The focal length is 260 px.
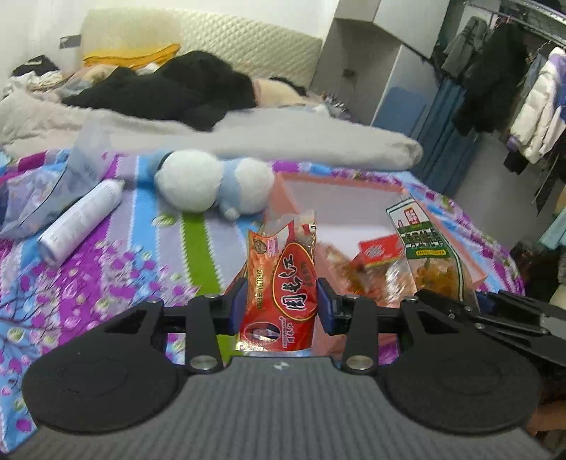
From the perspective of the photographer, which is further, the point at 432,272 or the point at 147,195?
the point at 147,195

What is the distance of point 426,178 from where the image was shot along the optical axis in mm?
2304

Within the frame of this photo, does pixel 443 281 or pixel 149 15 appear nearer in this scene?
pixel 443 281

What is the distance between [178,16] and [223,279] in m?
1.767

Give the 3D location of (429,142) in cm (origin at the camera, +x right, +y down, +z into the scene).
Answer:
(144.3, -78.1, 223.6)

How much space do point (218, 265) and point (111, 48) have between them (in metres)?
1.724

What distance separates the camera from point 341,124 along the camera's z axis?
1.079 metres

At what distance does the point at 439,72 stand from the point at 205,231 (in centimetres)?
248.3

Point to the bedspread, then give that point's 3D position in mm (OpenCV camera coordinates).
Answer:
[106, 269], at (-263, 71, 330)

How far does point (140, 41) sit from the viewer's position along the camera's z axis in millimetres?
1229

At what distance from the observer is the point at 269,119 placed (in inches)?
35.87

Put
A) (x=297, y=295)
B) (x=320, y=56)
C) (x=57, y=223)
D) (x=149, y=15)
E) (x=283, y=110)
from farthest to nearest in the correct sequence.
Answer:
(x=320, y=56) → (x=149, y=15) → (x=283, y=110) → (x=57, y=223) → (x=297, y=295)

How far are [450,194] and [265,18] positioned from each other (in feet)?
7.387

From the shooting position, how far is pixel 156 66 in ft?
2.977

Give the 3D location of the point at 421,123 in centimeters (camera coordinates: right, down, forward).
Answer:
(135.2, -96.1, 219.4)

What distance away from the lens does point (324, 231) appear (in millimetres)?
562

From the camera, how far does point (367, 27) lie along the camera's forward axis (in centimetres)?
153.3

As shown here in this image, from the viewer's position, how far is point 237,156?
0.636 m
